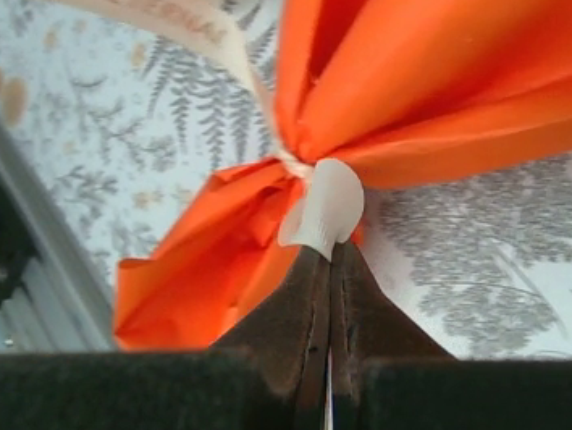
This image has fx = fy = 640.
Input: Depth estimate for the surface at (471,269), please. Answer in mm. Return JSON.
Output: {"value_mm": 262}
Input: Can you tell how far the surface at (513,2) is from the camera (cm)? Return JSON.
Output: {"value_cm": 18.8}
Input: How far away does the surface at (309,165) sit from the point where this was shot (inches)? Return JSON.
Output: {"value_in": 10.2}
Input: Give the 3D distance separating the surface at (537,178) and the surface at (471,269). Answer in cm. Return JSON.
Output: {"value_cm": 4.7}
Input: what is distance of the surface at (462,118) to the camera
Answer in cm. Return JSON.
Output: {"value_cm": 21.7}
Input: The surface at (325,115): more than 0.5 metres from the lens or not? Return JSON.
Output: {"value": false}
